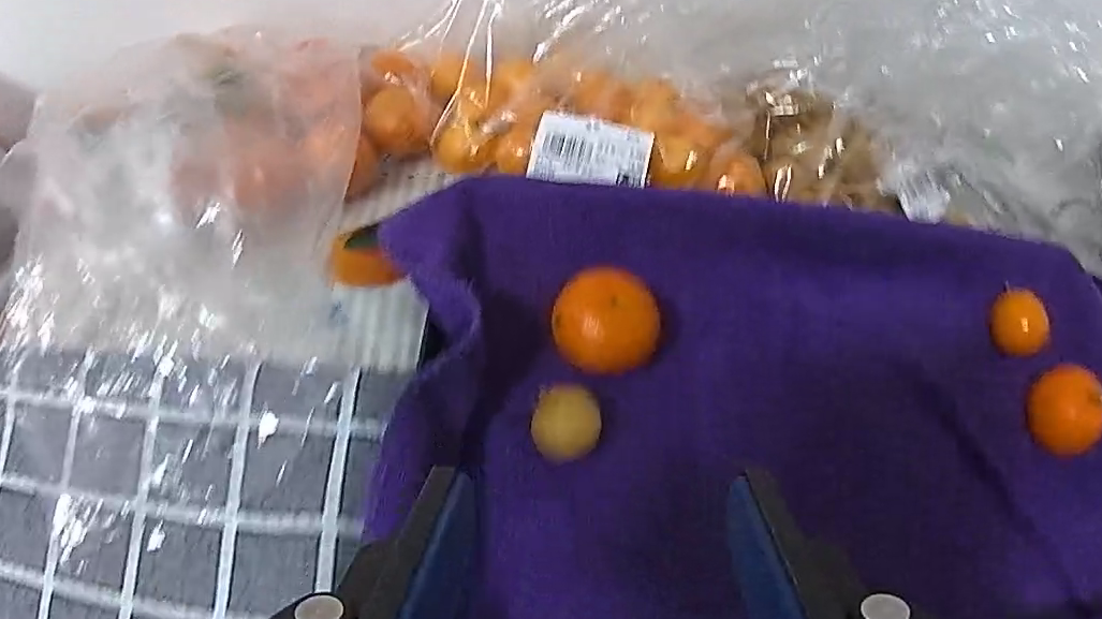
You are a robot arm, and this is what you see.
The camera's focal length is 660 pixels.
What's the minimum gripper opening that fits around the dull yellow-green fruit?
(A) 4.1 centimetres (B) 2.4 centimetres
(B) 2.4 centimetres
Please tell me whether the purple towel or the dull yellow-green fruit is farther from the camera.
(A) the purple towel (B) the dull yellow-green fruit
(A) the purple towel
